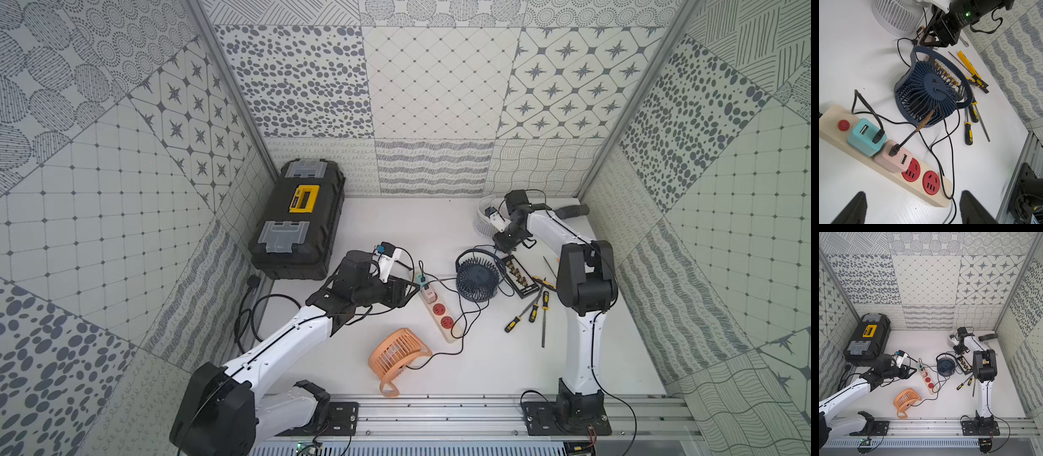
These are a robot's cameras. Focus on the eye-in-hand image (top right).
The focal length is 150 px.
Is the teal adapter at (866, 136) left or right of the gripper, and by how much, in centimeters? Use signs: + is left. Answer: +5.8
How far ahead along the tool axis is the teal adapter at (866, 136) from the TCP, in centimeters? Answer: 8.6
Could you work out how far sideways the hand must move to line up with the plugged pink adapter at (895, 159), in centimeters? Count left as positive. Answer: +2.4
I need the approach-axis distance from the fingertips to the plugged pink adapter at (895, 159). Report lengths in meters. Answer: 0.082
